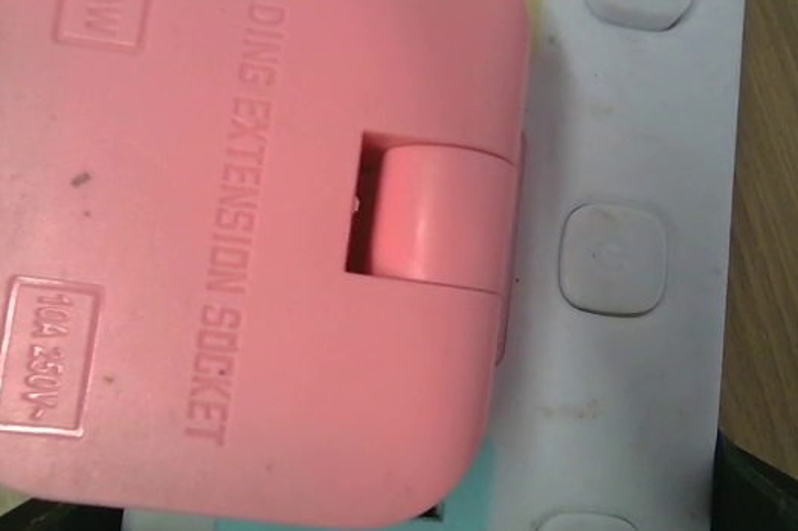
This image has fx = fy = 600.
- To set a cup down as far from the pink folding adapter as possible, which side of the image should it go on, left or right?
= right
- With the camera held level facing south, which way from centre lies the white plastic power strip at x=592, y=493, east or west?
= west
- Reading the image from its left edge, does the pink folding adapter come later than the white plastic power strip?
= no
